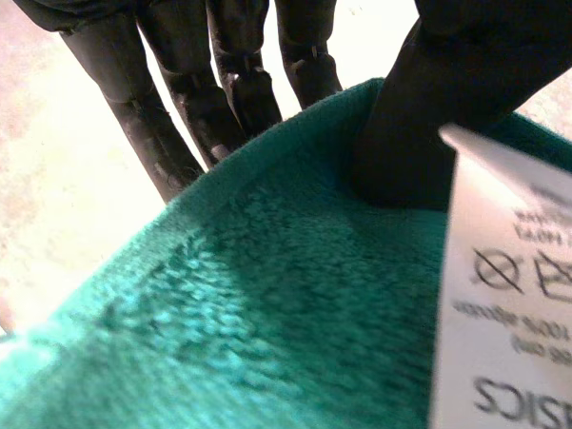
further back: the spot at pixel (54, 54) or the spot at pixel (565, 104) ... spot at pixel (54, 54)
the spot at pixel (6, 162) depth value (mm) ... 880
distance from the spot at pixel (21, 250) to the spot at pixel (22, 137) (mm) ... 282
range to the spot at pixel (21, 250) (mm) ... 812
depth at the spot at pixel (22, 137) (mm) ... 895
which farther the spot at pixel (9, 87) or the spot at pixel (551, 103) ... spot at pixel (9, 87)
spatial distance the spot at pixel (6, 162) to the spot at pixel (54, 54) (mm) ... 299
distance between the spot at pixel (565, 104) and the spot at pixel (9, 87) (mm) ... 1299
